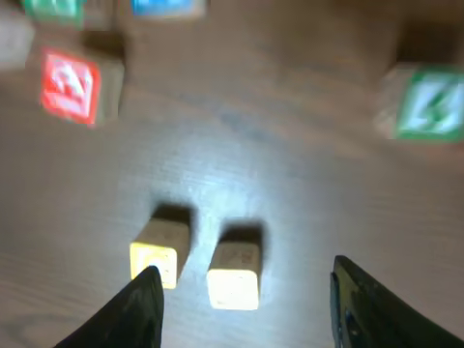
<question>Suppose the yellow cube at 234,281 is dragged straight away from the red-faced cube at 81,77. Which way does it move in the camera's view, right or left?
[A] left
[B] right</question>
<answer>B</answer>
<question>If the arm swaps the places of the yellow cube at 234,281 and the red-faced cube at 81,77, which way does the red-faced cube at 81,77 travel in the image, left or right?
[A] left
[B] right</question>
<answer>B</answer>
